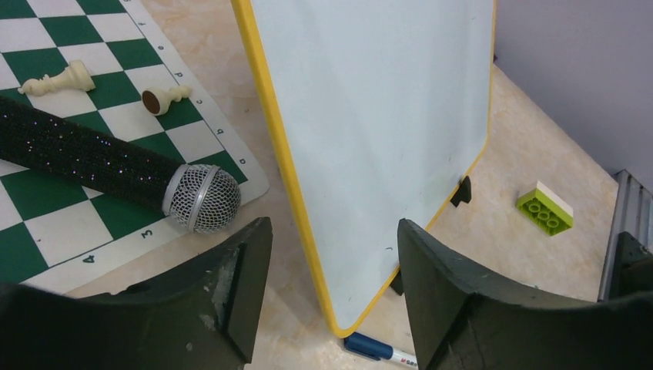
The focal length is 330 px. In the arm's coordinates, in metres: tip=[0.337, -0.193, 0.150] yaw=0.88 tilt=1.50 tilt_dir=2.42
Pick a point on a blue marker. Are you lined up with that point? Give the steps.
Blue marker: at (361, 344)
Where the gripper would land if lowered straight down: (265, 307)
Offset right in the image ≈ 0.076 m
Offset up in the image ≈ -0.021 m
Image right, in the arm's axes = (cos(yaw), sin(yaw)) = (cos(0.88), sin(0.88)) = (0.637, 0.771)
Image up, in the arm's axes = (-sin(yaw), cos(yaw)) = (-0.771, 0.637)
Move = offset right * image right + offset up * image up = 0.076 * (0.637, 0.771) + (-0.021) * (-0.771, 0.637) = (0.065, 0.045) m
Goal = tip + move = (0.337, -0.193) + (0.065, 0.045) = (0.402, -0.148) m
Distance to move = sqrt(0.065^2 + 0.045^2) = 0.079 m
Lined up (within 0.02 m)? 0.079 >= 0.02, so no
